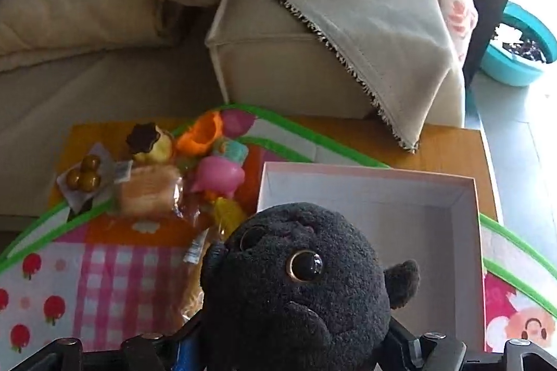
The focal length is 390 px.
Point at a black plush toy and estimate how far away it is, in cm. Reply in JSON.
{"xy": [298, 312], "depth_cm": 10.4}
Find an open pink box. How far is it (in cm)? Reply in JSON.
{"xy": [425, 245], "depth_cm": 38.1}
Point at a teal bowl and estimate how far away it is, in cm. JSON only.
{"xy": [519, 47], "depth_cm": 111.6}
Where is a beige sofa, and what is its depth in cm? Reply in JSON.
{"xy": [47, 114], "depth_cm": 55.9}
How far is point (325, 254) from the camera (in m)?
0.112
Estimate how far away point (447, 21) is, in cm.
39.0
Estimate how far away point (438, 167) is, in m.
0.427
